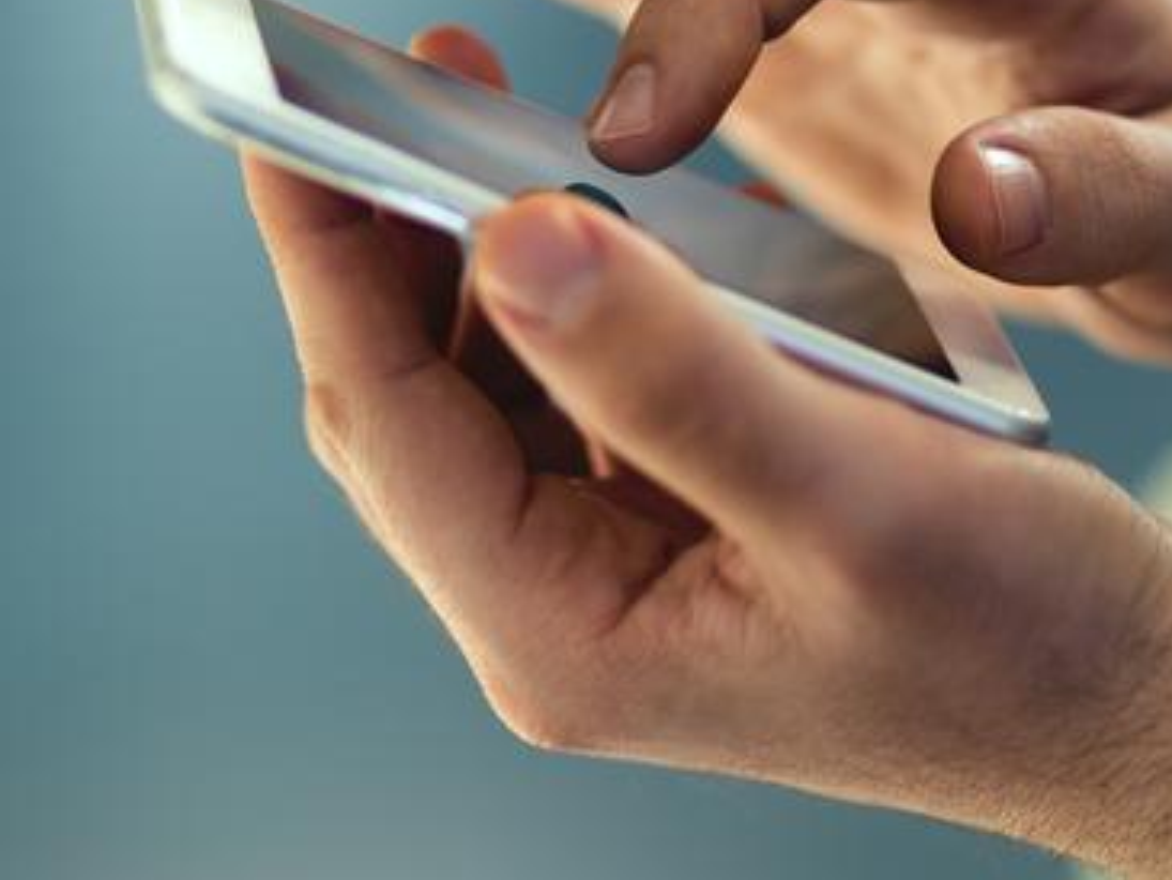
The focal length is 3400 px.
Okay, and how long is the smartphone?
Answer:
My estimate is 5.1 inches.
What depth does the camera see the smartphone at?
Answer:
18.7 inches.
